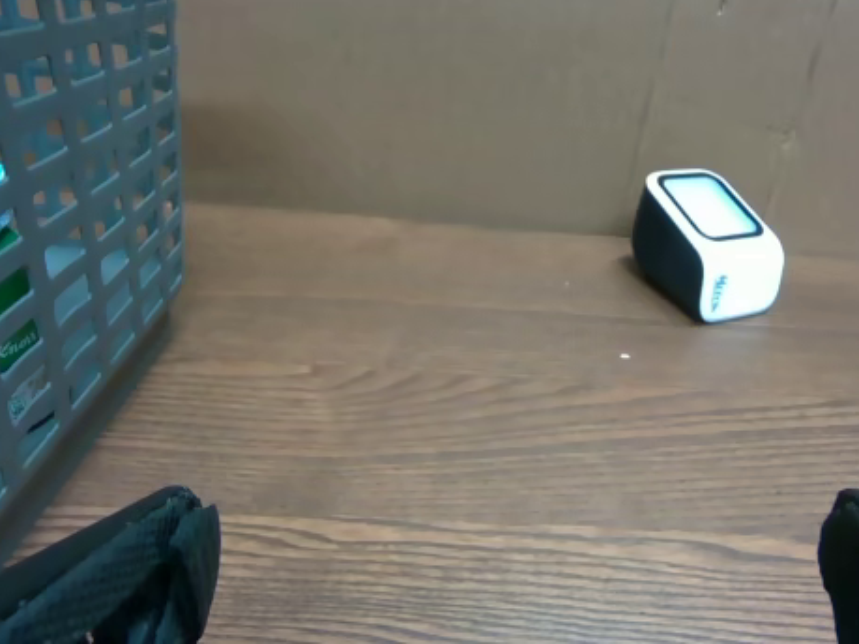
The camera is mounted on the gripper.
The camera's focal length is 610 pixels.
Query: In a left-right flipped copy of this picture, which side would the scanner at pixel (708,246) be on relative to the packets at pixel (14,349), left or right?
1. left
2. right
Result: 1
Query: Stretching a string straight from the camera to each, which of the scanner at pixel (708,246) or the packets at pixel (14,349) needs more string?
1. the scanner
2. the packets
Result: 1
Query: Suppose a depth sensor read the packets at pixel (14,349) as exactly as far away as the scanner at pixel (708,246), and the reading for the scanner at pixel (708,246) was accurate. Was the reading for the packets at pixel (14,349) too low or too high?
1. too high
2. too low
Result: 1
Query: To tow the scanner at pixel (708,246) toward the nearer side edge of the picture, do you pull it right?
1. yes
2. no
Result: 1
